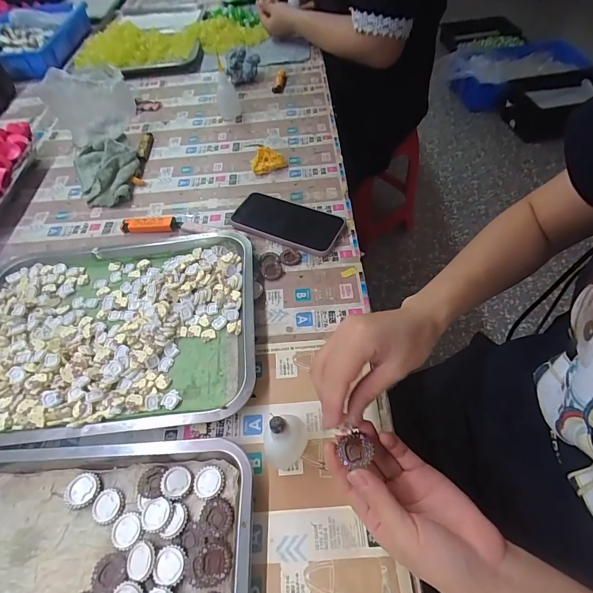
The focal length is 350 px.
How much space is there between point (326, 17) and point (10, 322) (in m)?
0.86

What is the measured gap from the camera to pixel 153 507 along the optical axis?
31.2 centimetres

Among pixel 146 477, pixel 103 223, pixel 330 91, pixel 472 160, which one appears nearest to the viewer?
pixel 146 477

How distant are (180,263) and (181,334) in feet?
0.36

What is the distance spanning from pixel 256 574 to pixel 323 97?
2.592ft

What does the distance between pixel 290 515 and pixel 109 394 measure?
8.73 inches

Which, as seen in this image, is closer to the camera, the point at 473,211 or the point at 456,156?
the point at 473,211

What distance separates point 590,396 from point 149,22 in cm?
144.5

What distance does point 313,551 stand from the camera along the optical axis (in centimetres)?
29.2

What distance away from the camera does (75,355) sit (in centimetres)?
39.9

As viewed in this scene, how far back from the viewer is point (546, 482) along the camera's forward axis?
44.8 centimetres

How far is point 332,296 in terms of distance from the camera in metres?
0.44

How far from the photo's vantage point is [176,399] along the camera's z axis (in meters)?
0.37

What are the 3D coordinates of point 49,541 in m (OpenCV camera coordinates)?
(-0.221, 0.220, 0.311)

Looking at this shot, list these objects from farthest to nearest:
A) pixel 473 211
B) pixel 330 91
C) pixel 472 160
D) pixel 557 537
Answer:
pixel 472 160
pixel 473 211
pixel 330 91
pixel 557 537

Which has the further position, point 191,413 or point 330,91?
point 330,91

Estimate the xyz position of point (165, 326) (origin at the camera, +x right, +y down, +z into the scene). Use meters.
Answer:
(-0.156, 0.036, 0.416)

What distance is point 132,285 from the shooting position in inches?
18.38

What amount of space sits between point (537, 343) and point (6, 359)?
64.8 centimetres

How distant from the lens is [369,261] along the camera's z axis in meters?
1.36

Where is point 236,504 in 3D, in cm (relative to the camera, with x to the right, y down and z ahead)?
(-5.3, 18.4, 30.9)

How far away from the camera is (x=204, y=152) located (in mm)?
659

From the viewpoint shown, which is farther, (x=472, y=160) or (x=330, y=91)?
(x=472, y=160)
